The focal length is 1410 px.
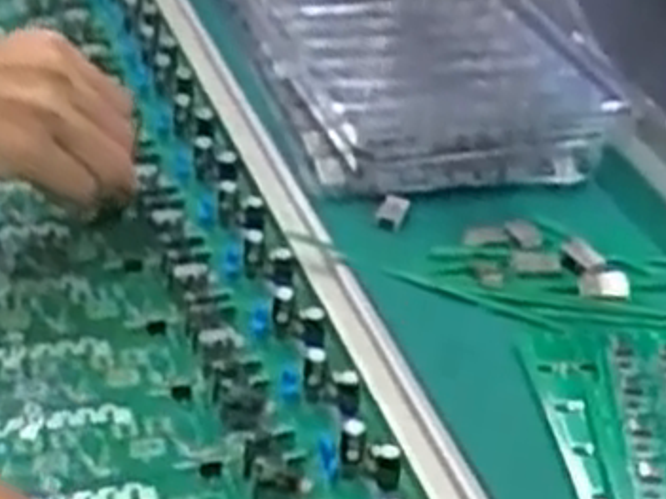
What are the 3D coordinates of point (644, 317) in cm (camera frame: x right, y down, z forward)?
(14.5, 3.2, 64.9)

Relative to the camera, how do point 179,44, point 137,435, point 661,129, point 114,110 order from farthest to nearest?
point 179,44, point 661,129, point 114,110, point 137,435

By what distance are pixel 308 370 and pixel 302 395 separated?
0.43 inches

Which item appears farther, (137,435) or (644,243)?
(644,243)

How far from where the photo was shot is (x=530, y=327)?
0.635m

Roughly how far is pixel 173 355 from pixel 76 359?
40 mm

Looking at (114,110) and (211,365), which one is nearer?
(211,365)

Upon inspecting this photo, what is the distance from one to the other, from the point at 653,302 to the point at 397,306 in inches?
4.80

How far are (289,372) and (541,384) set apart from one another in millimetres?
109

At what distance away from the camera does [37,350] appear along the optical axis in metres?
0.608

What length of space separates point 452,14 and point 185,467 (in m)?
0.411

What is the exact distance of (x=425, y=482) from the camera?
0.546 metres

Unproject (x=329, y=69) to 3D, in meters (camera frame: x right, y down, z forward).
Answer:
(-0.002, -0.099, 0.783)

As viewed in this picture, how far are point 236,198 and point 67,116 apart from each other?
11.3 centimetres

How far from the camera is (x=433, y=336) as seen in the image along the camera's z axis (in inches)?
25.21

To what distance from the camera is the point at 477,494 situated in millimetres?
533

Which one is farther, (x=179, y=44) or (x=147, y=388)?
(x=179, y=44)

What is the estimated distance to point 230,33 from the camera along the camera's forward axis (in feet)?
2.868

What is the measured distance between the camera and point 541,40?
0.811m

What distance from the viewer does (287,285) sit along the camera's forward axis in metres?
0.644

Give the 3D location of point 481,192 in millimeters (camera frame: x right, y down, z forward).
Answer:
(77, -30, 736)

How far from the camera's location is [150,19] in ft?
2.908

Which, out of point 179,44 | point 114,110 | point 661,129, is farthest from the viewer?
point 179,44
